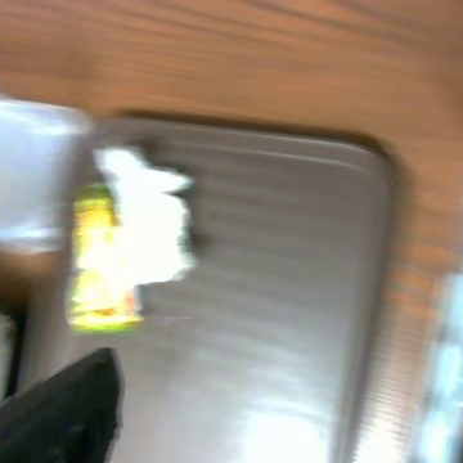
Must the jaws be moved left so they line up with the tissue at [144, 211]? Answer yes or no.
Yes.
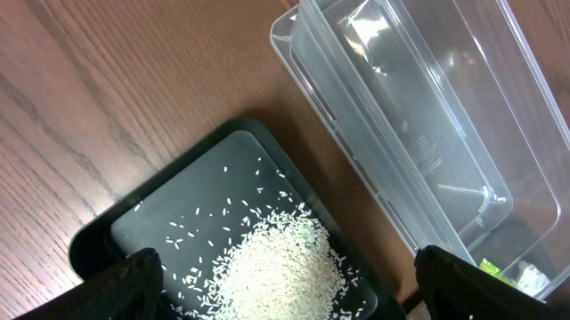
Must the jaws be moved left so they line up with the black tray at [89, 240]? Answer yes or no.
Yes.
